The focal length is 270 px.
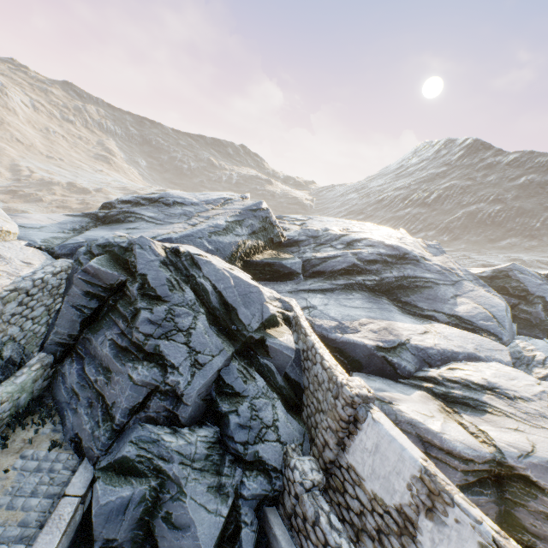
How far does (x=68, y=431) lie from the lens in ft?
22.2

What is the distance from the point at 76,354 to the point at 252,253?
8.55 metres

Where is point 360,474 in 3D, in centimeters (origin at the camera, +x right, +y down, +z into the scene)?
(184, 428, 584)

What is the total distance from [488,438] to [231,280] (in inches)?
324

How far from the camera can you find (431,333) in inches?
479

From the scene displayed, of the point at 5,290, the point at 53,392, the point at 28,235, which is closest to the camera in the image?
the point at 5,290

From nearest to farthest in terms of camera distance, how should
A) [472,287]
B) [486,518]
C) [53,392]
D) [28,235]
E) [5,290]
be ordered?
1. [486,518]
2. [5,290]
3. [53,392]
4. [28,235]
5. [472,287]

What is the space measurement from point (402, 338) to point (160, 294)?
359 inches

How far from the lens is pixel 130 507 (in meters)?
5.30

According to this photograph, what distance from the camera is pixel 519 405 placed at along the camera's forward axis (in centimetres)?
818

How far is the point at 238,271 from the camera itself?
1008cm

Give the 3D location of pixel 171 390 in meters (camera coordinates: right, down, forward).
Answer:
(-2.40, 2.72, 6.42)

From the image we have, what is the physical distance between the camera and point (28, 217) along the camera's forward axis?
15258mm

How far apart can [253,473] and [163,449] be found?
223 centimetres

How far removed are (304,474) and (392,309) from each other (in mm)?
9726

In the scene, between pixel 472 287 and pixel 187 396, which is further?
pixel 472 287

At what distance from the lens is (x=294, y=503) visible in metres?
6.04

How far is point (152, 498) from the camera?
18.1ft

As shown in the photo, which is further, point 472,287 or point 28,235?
point 472,287

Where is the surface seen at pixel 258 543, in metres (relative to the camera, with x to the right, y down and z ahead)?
(-0.37, 6.21, 6.32)

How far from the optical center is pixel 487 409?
8.23 m

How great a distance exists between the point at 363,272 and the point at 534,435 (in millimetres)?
9628

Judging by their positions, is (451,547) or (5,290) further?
(5,290)
